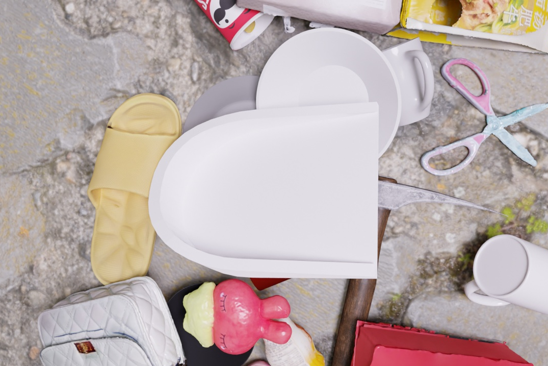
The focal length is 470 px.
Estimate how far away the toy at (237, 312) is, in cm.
55.9
